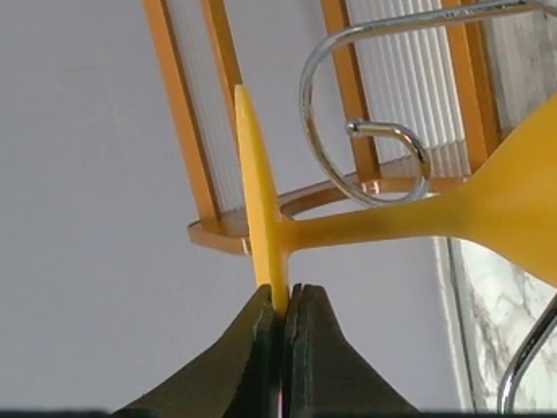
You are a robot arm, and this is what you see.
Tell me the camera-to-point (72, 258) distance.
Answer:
20.8 inches
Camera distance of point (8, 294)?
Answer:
20.0 inches
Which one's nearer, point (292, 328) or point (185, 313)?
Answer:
point (292, 328)
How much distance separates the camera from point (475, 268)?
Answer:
25.7 inches
